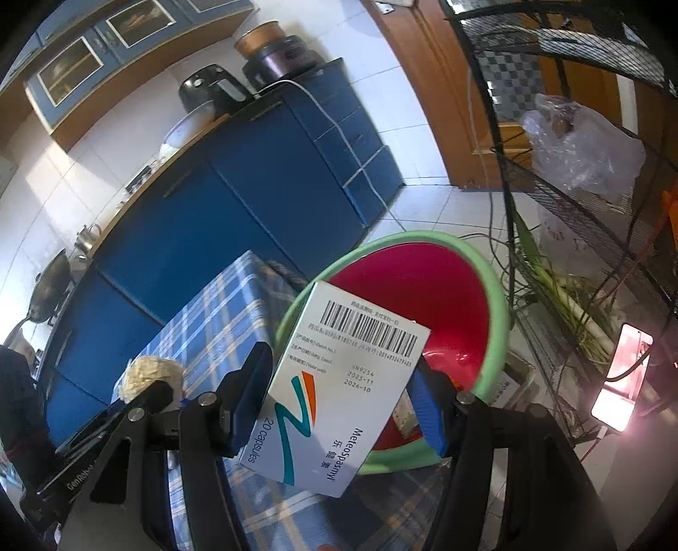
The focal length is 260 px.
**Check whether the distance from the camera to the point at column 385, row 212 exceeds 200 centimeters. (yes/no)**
No

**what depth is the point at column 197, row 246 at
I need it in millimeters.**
716 millimeters

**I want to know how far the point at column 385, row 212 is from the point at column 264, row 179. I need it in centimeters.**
68 centimeters

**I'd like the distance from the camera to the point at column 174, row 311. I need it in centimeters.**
70 centimeters

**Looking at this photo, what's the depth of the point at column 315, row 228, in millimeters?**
1021 millimeters

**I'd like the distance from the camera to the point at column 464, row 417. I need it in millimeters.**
66 millimeters

